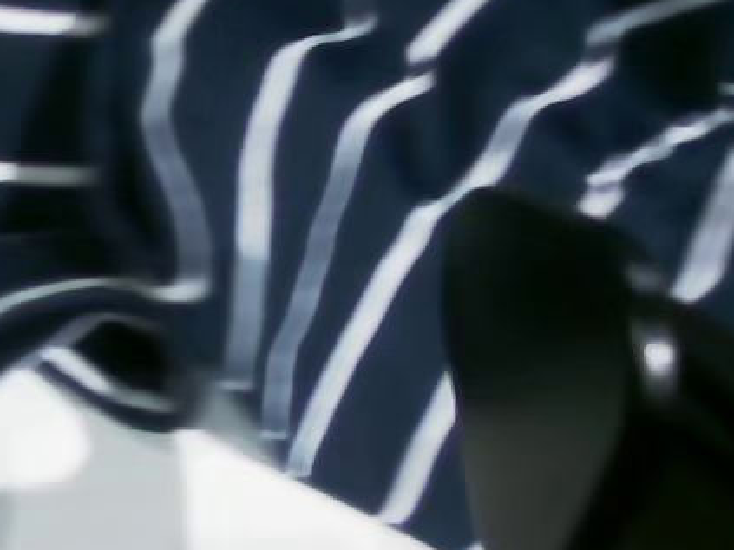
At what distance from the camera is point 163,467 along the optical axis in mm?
175

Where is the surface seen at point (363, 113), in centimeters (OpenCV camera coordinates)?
(-0.2, -3.1, 19.3)

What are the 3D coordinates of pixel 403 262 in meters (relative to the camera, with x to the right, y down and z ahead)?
(0.006, -0.002, 0.198)

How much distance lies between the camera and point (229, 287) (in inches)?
6.60

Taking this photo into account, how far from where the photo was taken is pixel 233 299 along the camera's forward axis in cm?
16.8

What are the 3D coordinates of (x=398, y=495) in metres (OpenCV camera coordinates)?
(0.005, 0.045, 0.199)

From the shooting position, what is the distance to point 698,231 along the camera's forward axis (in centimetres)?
24.1

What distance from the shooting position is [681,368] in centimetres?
7.4

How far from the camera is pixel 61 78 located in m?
0.158

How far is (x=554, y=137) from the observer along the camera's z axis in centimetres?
21.9

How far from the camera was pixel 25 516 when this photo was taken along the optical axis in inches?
6.28

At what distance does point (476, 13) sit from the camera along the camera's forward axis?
0.672 ft
